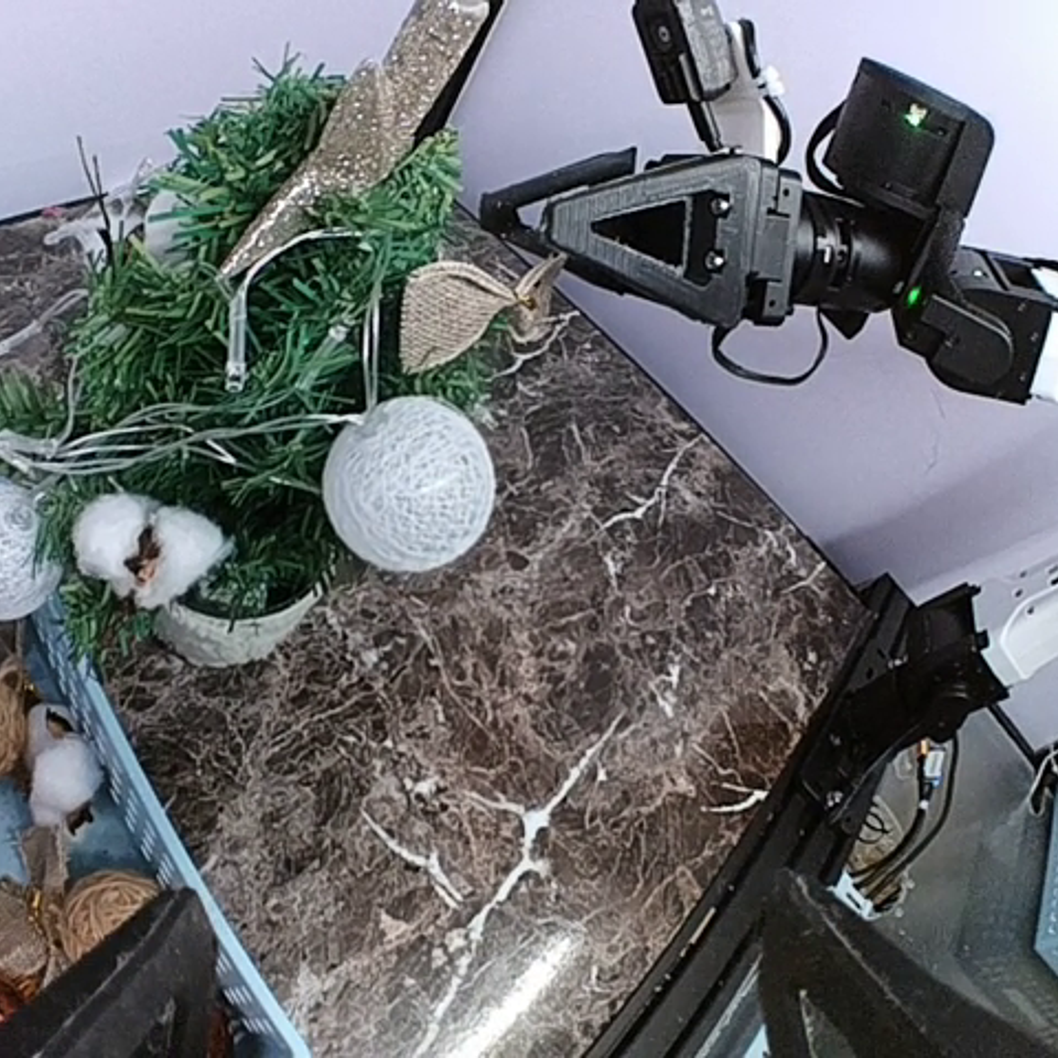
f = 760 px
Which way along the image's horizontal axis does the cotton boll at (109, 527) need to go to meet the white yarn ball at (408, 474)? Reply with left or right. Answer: right
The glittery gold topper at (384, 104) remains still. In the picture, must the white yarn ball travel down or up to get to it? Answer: up
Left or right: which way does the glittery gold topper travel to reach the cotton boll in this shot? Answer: left
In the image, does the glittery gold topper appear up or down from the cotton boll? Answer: up
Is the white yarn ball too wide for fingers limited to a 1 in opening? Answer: yes
